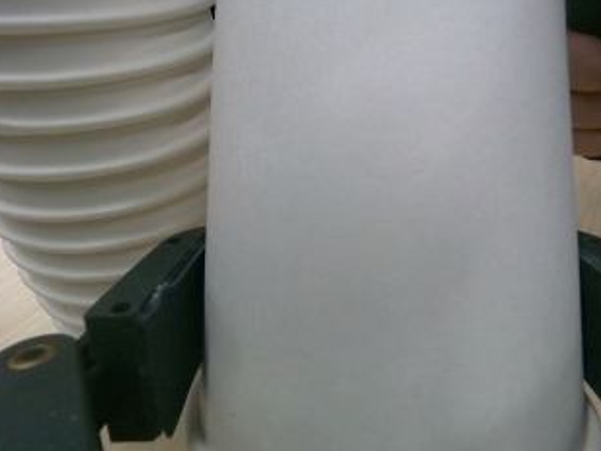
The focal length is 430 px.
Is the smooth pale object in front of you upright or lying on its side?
Upright
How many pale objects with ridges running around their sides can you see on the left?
There is one ridged object on the left.
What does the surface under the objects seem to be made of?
Light-coloured wood
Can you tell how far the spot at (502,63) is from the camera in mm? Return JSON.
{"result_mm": 58}
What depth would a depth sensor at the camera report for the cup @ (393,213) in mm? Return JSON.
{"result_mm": 59}
